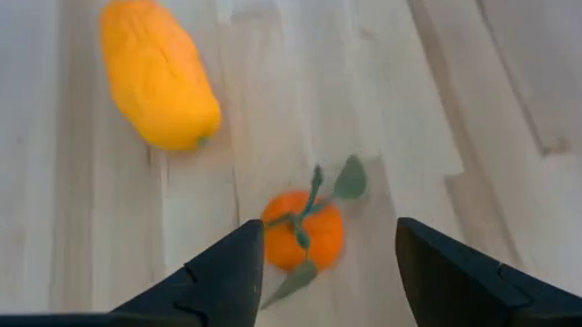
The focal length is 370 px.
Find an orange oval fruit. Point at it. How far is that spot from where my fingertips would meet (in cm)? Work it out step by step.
Where the fingertips would meet: pixel (339, 239), depth ≈ 10.9 cm
Orange oval fruit: pixel (164, 97), depth ≈ 20.1 cm
Forward = object depth − fingertip depth = 20.1 − 10.9 = 9.2 cm
Right of the fingertips ≈ -8.6 cm
Down from the fingertips ≈ -6.1 cm
Straight-line distance = √(forward² + right² + down²) = √(9.2² + (-8.6)² + (-6.1)²) = 14.0 cm
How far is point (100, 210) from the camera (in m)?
0.23
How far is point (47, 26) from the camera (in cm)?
27.9
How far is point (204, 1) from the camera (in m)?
0.27
